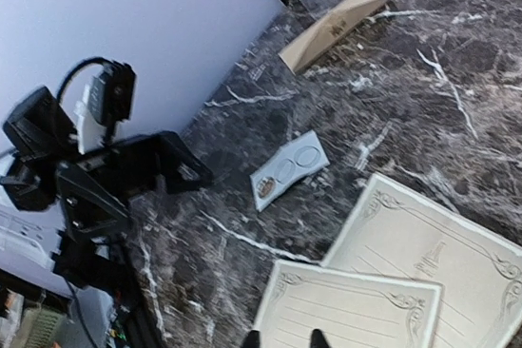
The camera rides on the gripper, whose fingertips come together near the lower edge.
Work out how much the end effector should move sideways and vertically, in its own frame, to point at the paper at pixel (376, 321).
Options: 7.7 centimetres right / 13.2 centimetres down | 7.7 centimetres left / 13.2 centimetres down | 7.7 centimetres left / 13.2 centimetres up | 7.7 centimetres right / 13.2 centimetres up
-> 7.7 centimetres right / 13.2 centimetres down
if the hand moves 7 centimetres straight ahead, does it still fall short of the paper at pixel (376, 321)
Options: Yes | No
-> Yes
